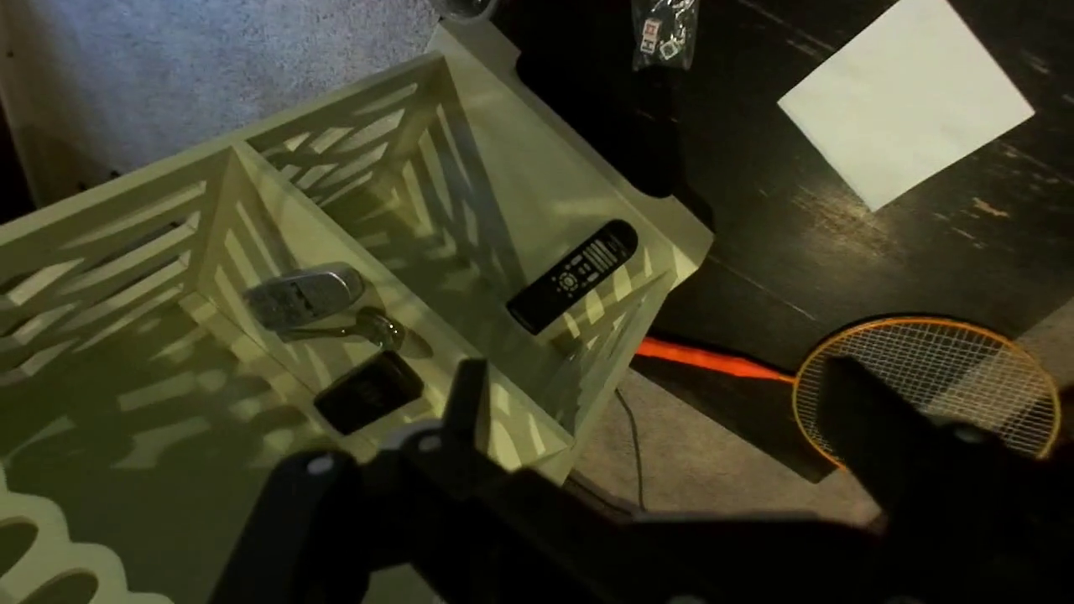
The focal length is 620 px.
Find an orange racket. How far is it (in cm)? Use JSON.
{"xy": [931, 361], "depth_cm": 78.3}
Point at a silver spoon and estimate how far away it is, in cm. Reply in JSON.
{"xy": [378, 329], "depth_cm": 53.0}
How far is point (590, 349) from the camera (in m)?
0.813
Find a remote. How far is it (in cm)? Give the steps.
Location: (576, 274)
Edges: (562, 259), (588, 292)
Size in the image = √((588 − 562)² + (292 − 259)²) = 42 px
Physical size ≈ 5.4 cm
Depth = focal length × physical size ÷ size in the image = 620 × 5.4 ÷ 42 = 79.7 cm
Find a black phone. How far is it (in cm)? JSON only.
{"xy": [369, 391], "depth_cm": 57.4}
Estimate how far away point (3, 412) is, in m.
0.514
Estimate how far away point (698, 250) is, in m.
0.754
